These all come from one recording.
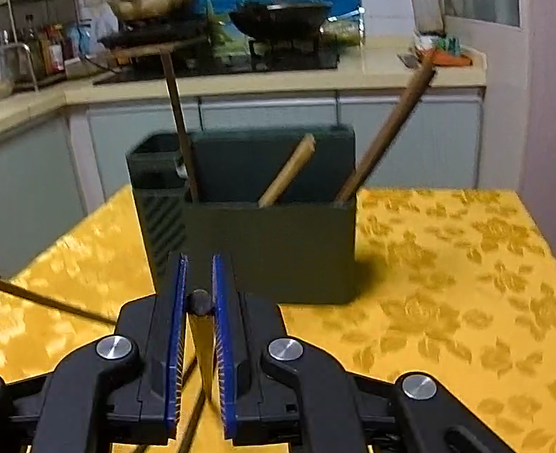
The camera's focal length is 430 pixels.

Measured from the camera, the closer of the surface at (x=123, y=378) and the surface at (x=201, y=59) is the surface at (x=123, y=378).
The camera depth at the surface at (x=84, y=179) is 128 centimeters.
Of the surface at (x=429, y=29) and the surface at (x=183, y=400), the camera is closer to the surface at (x=183, y=400).
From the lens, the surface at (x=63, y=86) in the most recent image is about 126 centimeters away.
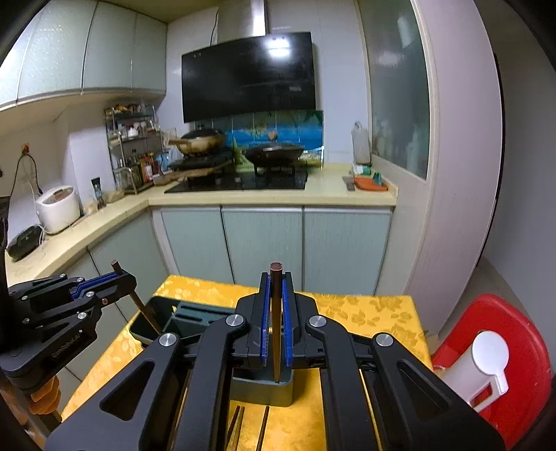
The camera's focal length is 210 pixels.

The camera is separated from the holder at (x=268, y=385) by 20 centimeters.
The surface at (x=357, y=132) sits 106 centimeters from the camera.
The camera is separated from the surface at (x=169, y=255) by 114 centimeters.
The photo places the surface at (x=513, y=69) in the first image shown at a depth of 75 centimeters.
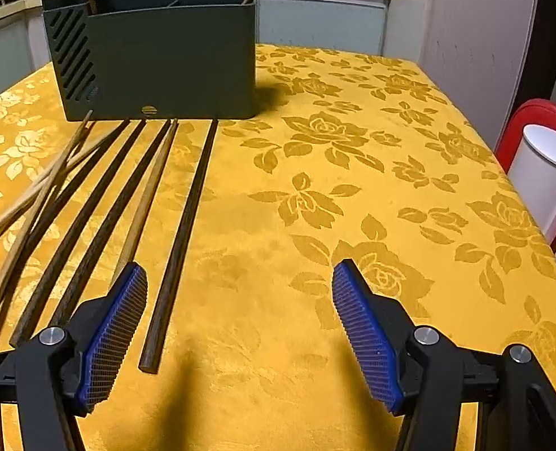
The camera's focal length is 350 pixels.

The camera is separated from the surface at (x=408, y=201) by 25 centimeters.
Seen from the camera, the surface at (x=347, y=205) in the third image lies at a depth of 24 centimeters.
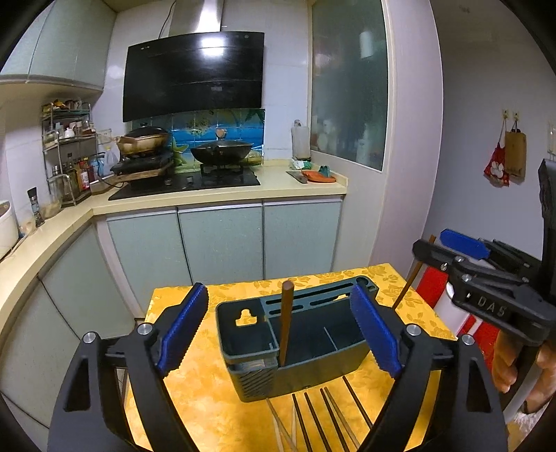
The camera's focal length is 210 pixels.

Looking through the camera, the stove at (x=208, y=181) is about 96 centimeters away.
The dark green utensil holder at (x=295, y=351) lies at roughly 27 centimeters from the camera.
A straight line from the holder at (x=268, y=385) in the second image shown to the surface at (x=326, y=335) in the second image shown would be 20 centimeters long.
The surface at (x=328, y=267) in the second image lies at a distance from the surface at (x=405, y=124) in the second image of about 72 centimeters.
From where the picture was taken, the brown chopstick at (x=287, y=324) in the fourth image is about 15 centimeters away.
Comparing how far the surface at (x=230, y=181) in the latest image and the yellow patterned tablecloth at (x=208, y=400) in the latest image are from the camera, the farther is the surface at (x=230, y=181) in the latest image.
